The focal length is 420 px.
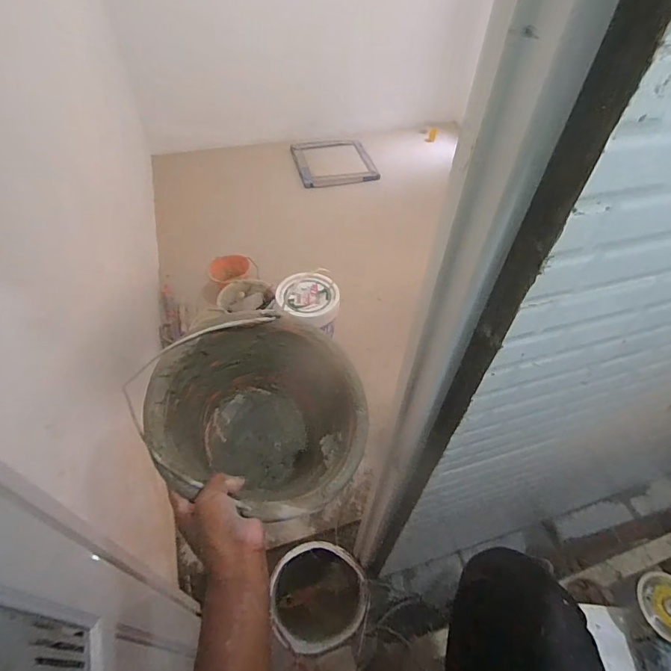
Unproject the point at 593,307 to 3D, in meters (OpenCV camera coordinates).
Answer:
(0.324, -0.035, 0.531)

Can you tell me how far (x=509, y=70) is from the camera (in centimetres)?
35.2

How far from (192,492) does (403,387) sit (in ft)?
1.25

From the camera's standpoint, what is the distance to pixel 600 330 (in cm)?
58.2

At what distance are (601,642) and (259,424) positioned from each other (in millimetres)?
691

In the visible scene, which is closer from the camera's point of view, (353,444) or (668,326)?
(353,444)

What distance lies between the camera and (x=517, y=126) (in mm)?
357

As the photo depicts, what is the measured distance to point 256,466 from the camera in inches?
24.32

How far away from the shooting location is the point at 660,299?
561mm

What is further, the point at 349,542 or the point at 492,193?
the point at 349,542

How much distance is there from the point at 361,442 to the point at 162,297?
6.486 ft

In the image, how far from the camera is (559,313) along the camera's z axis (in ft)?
1.68

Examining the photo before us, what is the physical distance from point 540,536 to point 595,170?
1.61 metres

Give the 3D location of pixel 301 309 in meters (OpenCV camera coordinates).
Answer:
(-0.159, -0.121, 1.977)

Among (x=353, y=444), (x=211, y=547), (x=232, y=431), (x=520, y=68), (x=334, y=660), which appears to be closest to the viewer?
(x=520, y=68)

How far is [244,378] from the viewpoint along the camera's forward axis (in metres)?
0.64

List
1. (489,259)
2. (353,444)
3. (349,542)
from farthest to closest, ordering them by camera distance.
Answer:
(349,542)
(353,444)
(489,259)

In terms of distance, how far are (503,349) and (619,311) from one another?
6.68 inches

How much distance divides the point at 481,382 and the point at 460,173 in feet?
0.96

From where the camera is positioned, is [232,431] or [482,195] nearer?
[482,195]

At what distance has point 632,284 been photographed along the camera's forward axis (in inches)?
20.41

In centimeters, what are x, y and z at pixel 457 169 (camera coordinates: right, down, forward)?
(12.2, -16.5, 42.2)

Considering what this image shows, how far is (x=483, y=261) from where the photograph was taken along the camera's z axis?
0.46m
